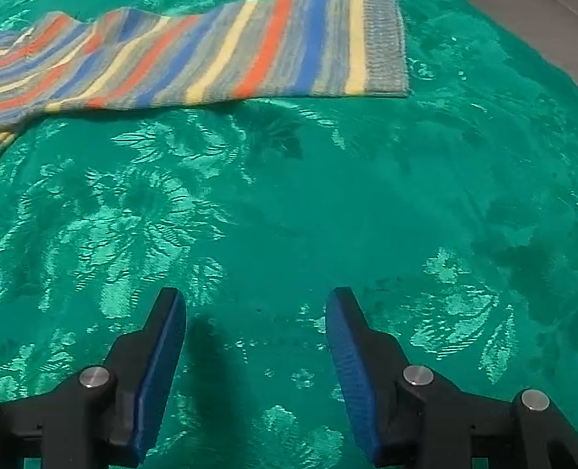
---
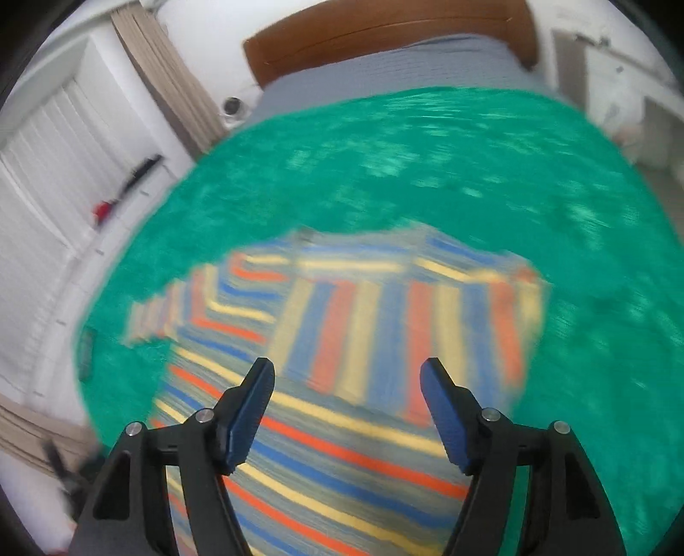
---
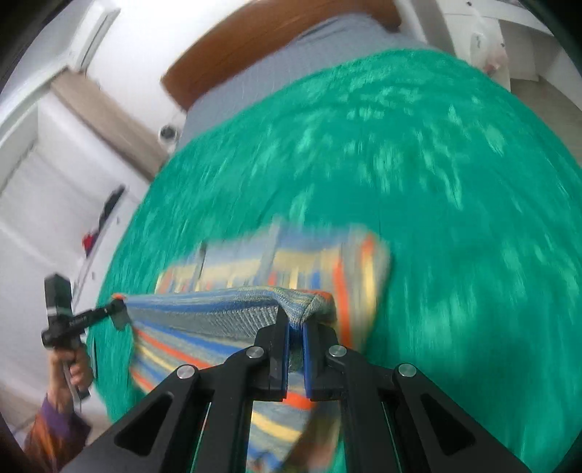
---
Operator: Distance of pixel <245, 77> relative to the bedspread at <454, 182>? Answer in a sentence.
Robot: Going straight from the bedspread at <454, 182> to pixel <245, 77> covers 143.2 cm.
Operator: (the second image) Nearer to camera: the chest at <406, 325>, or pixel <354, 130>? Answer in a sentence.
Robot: Of the chest at <406, 325> and pixel <354, 130>, the shallower in depth is the chest at <406, 325>.
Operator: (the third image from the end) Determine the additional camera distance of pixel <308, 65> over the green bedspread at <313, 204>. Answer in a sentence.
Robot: Compared with the green bedspread at <313, 204>, pixel <308, 65> is farther from the lens by 5.4 cm.
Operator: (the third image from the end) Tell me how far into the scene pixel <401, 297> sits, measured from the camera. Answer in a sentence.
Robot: The distance from the camera to pixel <401, 297> comes out to 13.2 cm.
